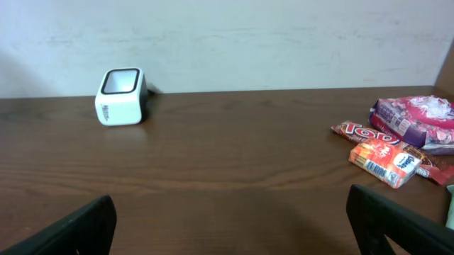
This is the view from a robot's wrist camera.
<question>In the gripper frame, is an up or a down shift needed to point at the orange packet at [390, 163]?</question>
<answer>down</answer>
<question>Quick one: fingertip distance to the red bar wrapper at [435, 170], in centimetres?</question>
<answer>37.6</answer>
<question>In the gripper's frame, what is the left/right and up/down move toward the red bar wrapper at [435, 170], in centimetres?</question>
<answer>right: 29.7, then down: 11.9</answer>
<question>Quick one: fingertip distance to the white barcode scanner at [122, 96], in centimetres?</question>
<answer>41.1</answer>
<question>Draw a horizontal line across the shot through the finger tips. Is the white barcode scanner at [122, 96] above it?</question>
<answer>yes</answer>
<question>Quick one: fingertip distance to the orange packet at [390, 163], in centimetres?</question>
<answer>32.2</answer>
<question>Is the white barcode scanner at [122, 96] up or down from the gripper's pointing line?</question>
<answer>down</answer>
